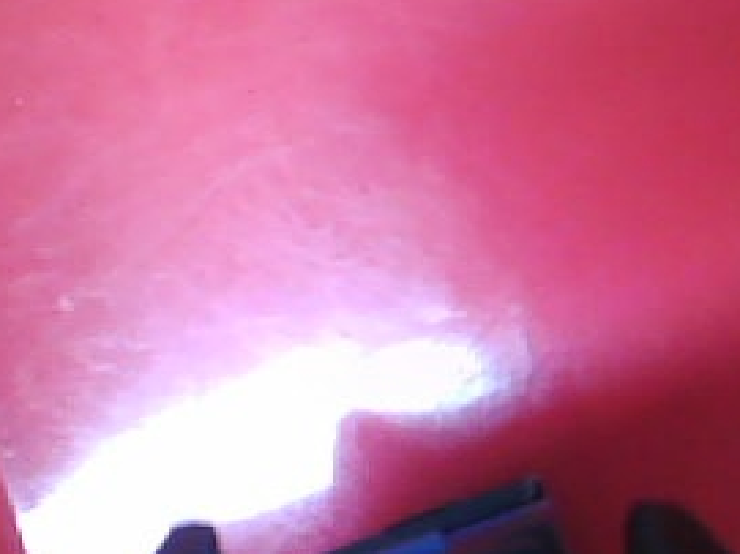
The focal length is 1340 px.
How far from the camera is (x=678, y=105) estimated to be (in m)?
0.157

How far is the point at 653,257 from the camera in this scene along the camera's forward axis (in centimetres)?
15.7

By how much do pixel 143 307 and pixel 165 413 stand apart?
0.043 feet

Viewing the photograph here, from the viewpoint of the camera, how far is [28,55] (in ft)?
0.546

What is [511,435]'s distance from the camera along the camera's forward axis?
159mm

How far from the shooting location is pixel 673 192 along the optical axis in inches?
6.18

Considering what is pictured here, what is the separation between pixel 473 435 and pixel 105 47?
6.5 cm

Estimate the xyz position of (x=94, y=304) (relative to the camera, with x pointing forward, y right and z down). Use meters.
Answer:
(0.165, -0.033, 0.003)

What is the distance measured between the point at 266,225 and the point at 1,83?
3.7 cm

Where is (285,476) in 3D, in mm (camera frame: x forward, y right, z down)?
(162, -10, 24)

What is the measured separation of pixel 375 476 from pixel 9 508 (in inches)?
1.75

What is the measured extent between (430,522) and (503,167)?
0.043 m

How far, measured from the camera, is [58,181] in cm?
16.5

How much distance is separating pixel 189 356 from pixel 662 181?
2.37 inches

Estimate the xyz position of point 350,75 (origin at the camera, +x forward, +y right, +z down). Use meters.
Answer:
(0.163, -0.002, -0.025)

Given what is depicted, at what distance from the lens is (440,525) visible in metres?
0.155

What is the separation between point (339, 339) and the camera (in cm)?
16.1

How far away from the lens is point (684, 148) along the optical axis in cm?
15.7
